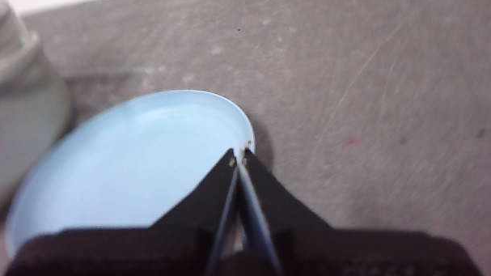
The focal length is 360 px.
**How much left-right adjustment before the fingers are lined up with the blue plate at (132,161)? Answer in a sentence.**
Lining my fingers up with the blue plate takes a sideways move of 97 mm left.

**With 300 mm more along my pointing direction, would I still be short of the blue plate? (yes/no)**
No.

